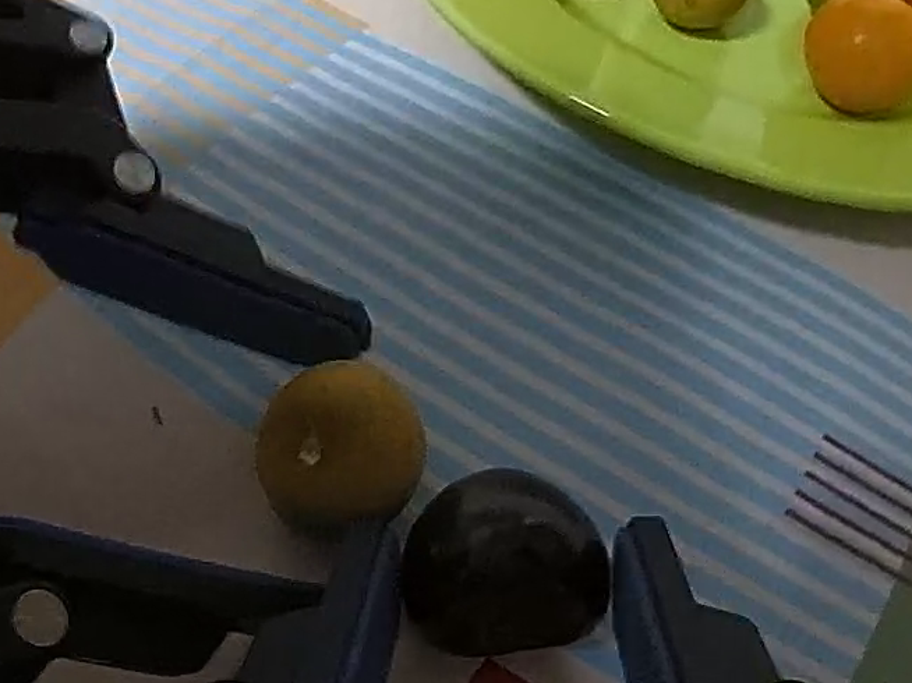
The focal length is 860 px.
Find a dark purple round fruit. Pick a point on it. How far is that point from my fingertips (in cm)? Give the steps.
Where the fingertips would meet: pixel (512, 548), depth ~ 12.9 cm
Dark purple round fruit: pixel (506, 563), depth ~ 11.2 cm
Forward = object depth - fingertip depth = 11.2 - 12.9 = -1.7 cm
Right of the fingertips ~ -0.1 cm
Down from the fingertips ~ -0.3 cm
Distance = sqrt(forward**2 + right**2 + down**2) = sqrt((-1.7)**2 + (-0.1)**2 + (-0.3)**2) = 1.7 cm
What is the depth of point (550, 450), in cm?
14.8
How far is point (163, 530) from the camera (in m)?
0.134
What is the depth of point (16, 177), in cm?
10.7
